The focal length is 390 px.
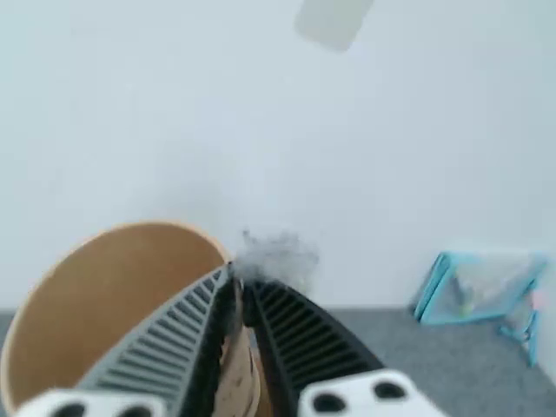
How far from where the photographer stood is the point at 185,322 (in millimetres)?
97

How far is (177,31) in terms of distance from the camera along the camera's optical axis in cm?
33.9

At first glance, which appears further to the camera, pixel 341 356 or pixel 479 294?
pixel 479 294

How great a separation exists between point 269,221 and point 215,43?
24.0cm

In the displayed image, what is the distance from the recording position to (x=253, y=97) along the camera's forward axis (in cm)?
39.2

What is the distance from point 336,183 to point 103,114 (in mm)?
279

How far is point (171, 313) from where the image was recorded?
0.100 meters

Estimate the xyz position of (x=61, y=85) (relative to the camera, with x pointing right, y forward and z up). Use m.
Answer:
(-0.185, 0.351, 0.107)

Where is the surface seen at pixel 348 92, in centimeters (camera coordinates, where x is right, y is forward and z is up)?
(8.1, 40.6, 11.7)

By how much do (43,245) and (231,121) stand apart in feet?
0.855

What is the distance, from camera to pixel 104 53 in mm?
340

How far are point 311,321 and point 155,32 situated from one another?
314 mm

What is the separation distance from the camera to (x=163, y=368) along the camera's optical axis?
0.084 metres

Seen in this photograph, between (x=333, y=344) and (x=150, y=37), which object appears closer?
(x=333, y=344)

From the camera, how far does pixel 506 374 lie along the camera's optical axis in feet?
1.738

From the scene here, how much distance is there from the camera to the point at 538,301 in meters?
0.625

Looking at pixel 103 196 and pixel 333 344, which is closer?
pixel 333 344

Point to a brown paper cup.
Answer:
(104,305)
